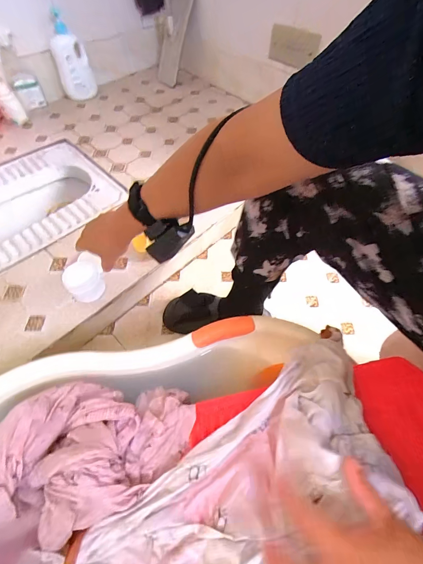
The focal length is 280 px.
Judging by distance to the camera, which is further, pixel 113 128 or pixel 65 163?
pixel 113 128

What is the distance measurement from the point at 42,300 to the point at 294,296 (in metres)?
0.582

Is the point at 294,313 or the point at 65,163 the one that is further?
the point at 65,163

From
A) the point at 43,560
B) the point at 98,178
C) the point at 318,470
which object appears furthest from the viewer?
the point at 98,178

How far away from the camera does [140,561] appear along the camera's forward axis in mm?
322

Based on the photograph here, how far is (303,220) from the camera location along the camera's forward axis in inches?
14.35

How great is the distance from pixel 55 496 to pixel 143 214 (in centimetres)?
32.5

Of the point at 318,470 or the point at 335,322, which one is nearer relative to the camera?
the point at 318,470

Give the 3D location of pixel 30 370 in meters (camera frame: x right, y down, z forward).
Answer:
(-0.258, 0.123, 0.423)

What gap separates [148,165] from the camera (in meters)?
0.848

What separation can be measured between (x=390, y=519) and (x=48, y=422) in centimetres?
38.8

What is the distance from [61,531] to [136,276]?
1.337 feet

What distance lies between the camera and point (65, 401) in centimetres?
41.3

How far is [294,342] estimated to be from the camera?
0.426 m

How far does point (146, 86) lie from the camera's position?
1.092 m

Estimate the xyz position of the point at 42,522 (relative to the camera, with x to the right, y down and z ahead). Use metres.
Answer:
(-0.178, 0.251, 0.327)

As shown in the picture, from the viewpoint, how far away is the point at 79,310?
59.0cm

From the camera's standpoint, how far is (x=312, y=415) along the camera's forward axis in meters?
0.335

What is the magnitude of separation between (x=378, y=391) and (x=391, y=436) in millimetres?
47

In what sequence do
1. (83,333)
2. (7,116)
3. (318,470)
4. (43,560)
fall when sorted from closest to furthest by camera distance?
(318,470), (43,560), (83,333), (7,116)

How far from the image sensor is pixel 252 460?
339 millimetres

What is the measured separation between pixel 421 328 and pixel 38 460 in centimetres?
49.3

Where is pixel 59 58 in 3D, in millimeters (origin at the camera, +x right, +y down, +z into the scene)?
(-516, -762, 883)
